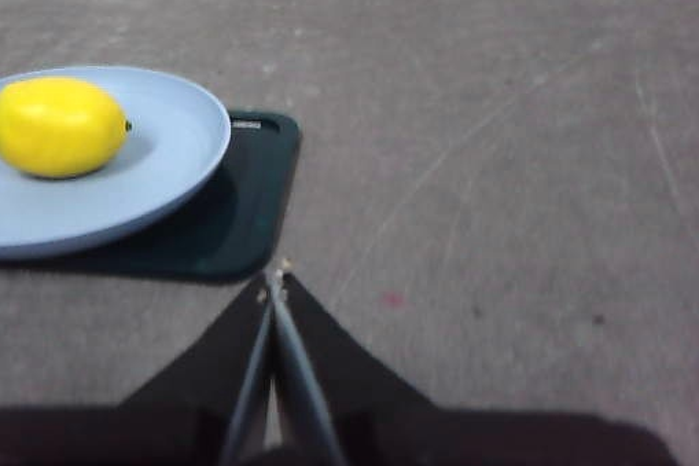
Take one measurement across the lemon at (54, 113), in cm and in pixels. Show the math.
Physical span ~ 5.6 cm
Endpoints: (54, 77), (54, 178)
Span in the image = 178 - 77 = 101 px
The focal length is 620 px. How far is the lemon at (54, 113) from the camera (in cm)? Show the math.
Depth = focal length * physical span / span in the image = 620 * 5.6 / 101 = 34.4 cm
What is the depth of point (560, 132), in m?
0.41
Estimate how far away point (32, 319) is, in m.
0.28
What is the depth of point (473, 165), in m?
0.38
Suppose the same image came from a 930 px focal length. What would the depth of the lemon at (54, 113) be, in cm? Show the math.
Depth = focal length * physical span / span in the image = 930 * 5.6 / 101 = 51.6 cm
